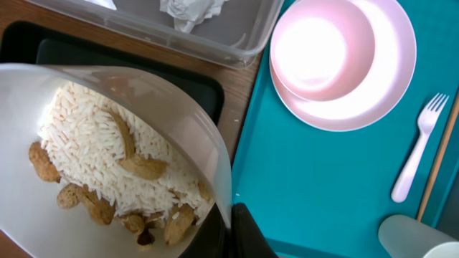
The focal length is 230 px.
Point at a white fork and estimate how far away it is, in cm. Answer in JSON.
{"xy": [431, 112], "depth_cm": 31.5}
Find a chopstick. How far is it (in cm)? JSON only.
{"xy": [443, 149], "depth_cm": 32.5}
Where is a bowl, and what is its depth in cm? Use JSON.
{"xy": [323, 42], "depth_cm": 30.0}
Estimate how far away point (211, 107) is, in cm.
31.8
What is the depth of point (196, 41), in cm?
25.9
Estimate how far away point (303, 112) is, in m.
0.313
